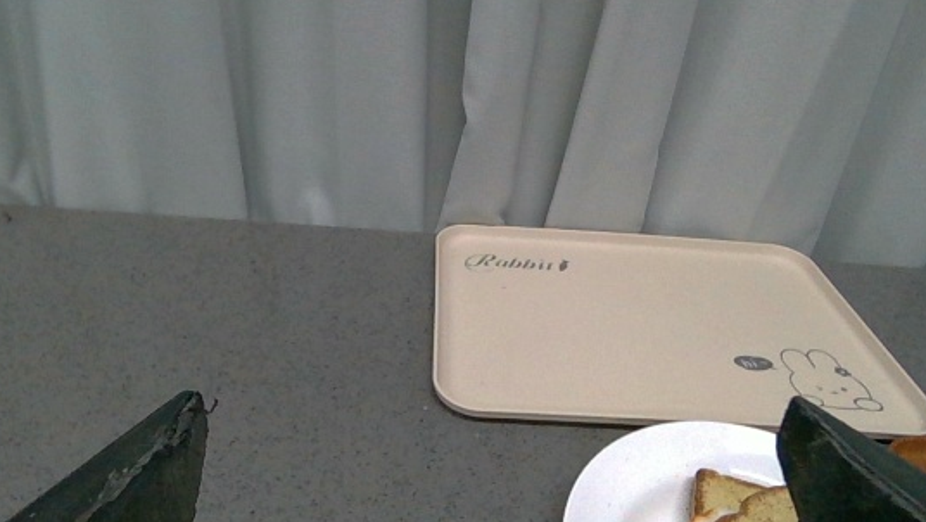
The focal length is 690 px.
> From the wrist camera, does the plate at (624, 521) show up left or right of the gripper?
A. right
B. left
A. right
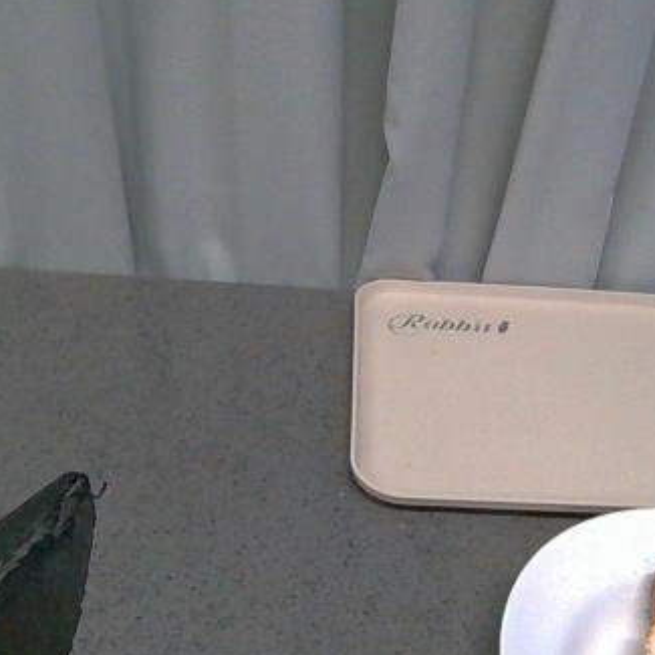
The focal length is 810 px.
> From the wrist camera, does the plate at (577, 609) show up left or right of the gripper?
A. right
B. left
A. right
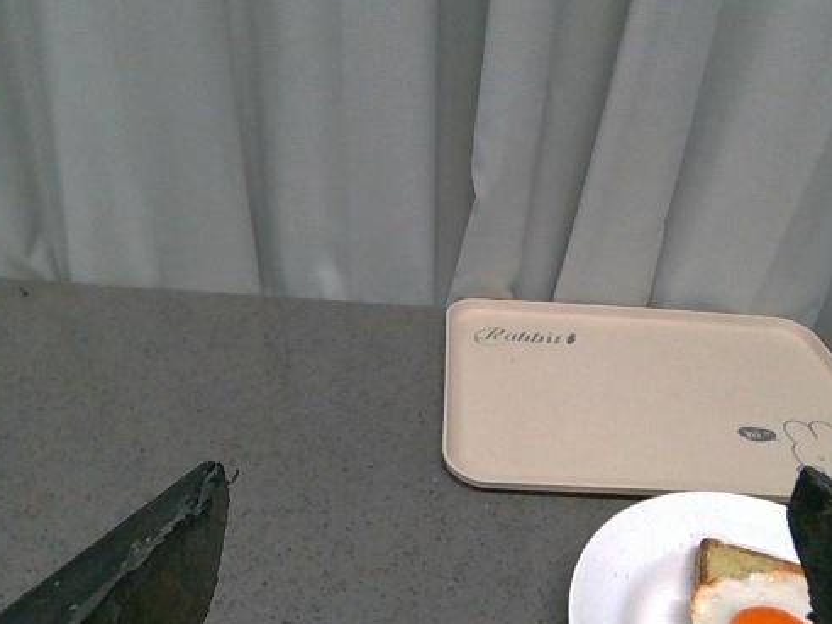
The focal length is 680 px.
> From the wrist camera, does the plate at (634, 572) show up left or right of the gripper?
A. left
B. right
B. right
